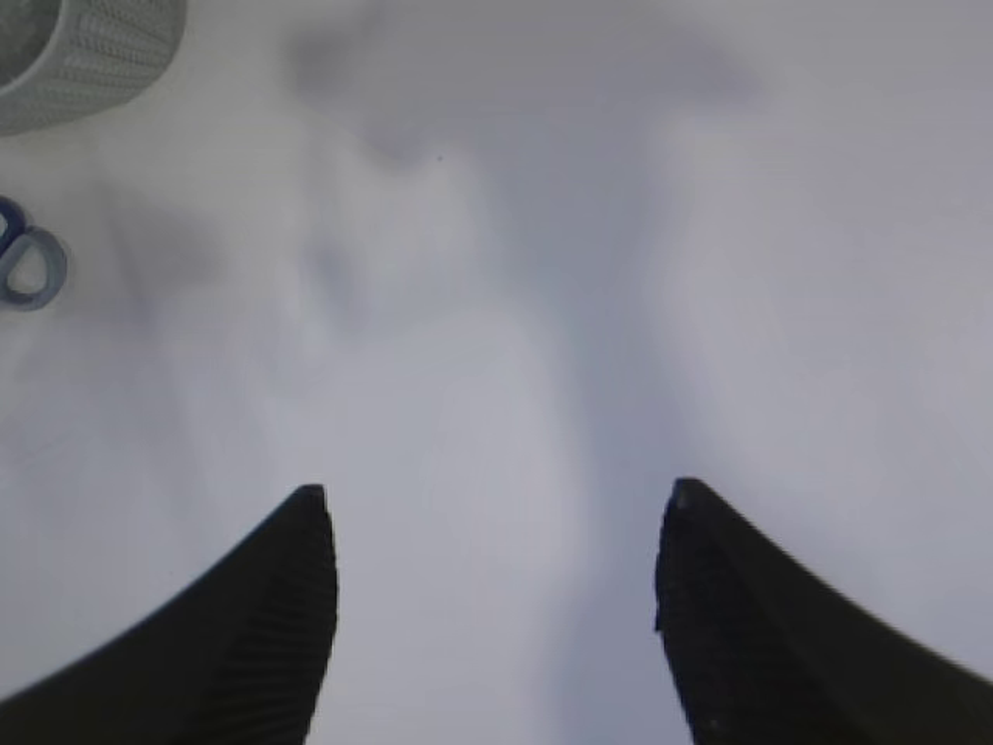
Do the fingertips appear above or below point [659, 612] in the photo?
Above.

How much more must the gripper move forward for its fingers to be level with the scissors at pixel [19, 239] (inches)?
8.3 inches.

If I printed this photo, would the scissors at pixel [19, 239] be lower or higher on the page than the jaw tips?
Higher.

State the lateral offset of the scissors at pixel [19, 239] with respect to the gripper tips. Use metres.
Left: 0.190 metres.

